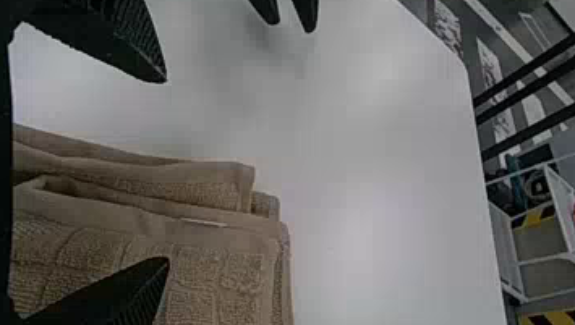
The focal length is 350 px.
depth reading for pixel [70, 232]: 177 millimetres
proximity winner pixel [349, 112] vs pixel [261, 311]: Pixel [261, 311]
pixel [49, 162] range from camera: 188 millimetres
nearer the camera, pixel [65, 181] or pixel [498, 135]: Pixel [65, 181]
